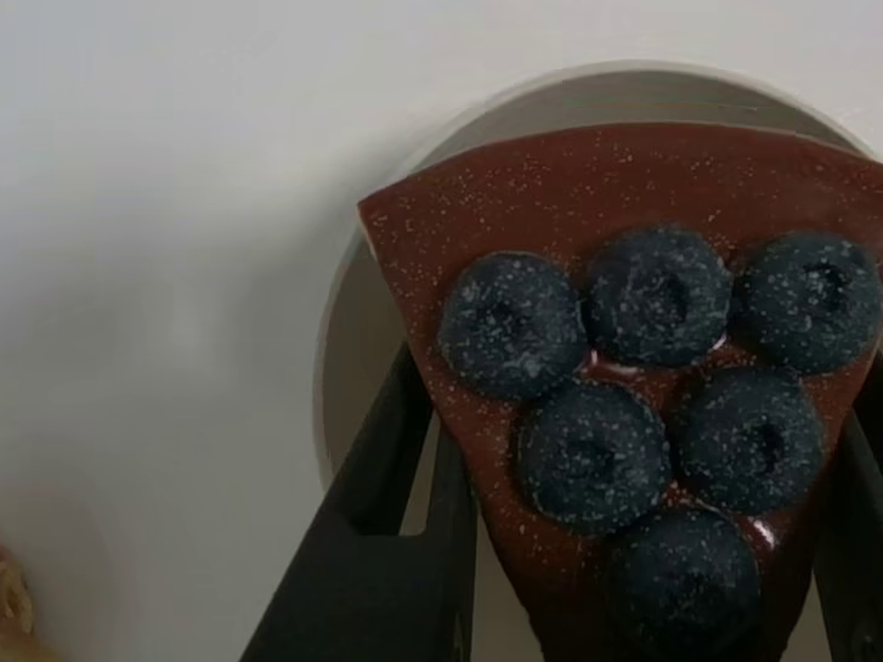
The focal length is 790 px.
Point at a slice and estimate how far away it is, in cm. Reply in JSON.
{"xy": [808, 216], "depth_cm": 8.3}
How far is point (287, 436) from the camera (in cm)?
20.9
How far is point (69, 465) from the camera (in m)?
0.209
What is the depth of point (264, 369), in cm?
21.1
